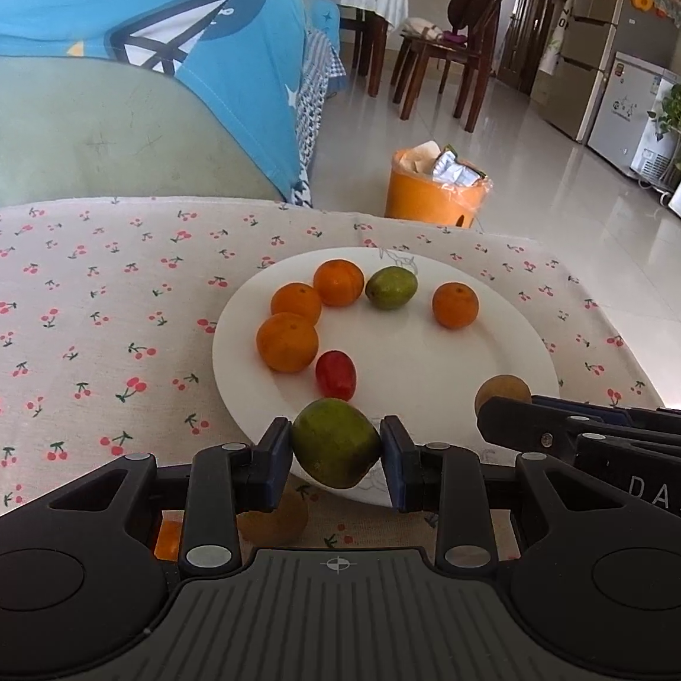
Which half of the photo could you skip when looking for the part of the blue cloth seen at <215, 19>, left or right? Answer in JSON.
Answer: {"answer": "right"}
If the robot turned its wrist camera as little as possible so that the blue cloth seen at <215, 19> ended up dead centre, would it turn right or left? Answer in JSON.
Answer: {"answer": "left"}
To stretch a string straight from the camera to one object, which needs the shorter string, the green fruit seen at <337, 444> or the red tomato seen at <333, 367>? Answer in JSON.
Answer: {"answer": "the green fruit"}
